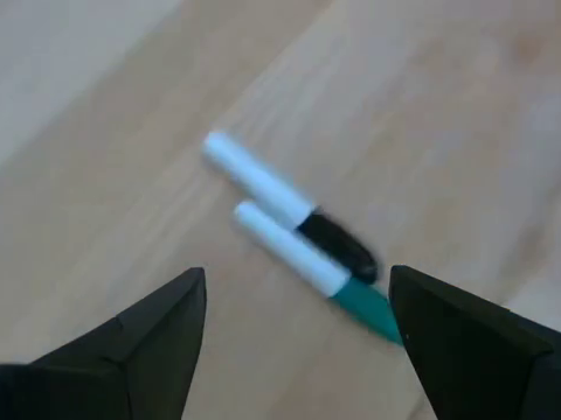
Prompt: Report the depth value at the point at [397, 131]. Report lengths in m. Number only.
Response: 0.179

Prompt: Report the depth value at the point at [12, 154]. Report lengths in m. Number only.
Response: 0.143

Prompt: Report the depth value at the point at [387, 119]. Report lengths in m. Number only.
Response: 0.179

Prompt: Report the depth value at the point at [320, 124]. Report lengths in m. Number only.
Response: 0.172

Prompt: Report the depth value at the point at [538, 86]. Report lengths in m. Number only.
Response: 0.200

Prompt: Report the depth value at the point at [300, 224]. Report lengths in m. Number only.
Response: 0.156

